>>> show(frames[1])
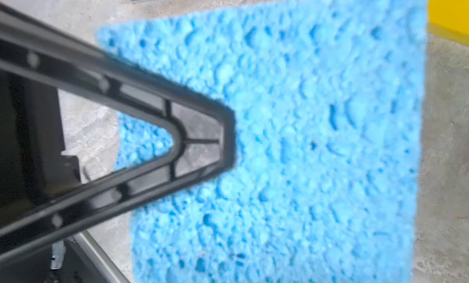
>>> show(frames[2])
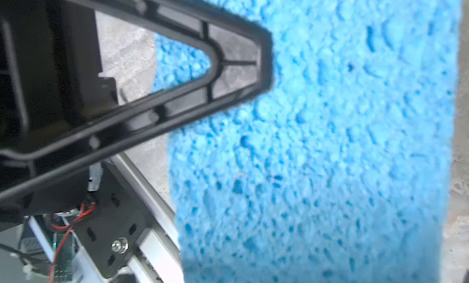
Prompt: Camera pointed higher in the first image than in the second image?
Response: Yes.

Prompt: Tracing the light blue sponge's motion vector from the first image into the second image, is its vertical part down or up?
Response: Up.

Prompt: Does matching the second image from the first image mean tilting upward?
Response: No.

